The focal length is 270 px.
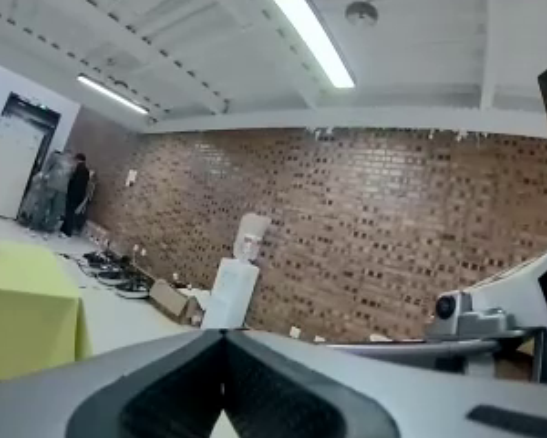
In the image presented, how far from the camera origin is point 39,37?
251.2cm

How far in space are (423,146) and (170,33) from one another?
273.2cm

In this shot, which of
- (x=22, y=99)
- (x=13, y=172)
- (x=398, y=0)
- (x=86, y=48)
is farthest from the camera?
(x=22, y=99)

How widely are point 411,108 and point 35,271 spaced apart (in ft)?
9.919

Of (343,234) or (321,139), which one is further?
(321,139)

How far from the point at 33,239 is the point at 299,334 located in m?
4.039

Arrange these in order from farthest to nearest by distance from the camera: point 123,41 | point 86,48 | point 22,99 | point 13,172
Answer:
point 22,99
point 13,172
point 86,48
point 123,41

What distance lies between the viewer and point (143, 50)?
101.35 inches

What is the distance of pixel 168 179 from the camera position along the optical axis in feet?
13.264

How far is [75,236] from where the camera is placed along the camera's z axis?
445.7cm

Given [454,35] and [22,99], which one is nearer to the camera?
[454,35]

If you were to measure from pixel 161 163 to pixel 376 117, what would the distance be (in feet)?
10.892

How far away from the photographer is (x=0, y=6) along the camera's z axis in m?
1.789

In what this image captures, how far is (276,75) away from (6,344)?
10.523ft

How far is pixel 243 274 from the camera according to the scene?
2695 mm

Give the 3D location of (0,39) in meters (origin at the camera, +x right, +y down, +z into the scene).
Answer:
(-3.784, -2.593, 2.255)

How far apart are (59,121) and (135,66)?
5.468 m

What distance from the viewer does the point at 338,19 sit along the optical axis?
74.32 inches

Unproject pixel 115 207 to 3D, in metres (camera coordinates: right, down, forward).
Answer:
(-2.979, -0.201, 4.673)

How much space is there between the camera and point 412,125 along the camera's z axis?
2.410 metres

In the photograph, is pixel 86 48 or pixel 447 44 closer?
pixel 447 44

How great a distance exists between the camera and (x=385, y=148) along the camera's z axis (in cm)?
252.0

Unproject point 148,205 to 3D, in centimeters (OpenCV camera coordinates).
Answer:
(-201.9, -21.1, 416.1)
